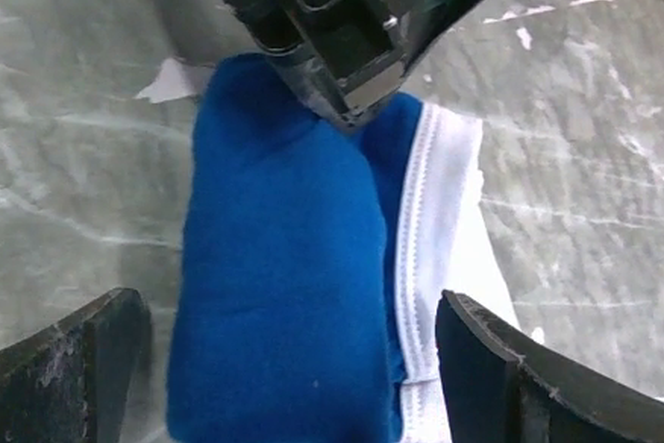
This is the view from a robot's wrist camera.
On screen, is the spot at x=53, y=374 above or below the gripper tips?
below
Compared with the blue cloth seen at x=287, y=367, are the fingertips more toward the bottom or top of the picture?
top
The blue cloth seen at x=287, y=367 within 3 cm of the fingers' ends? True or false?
true
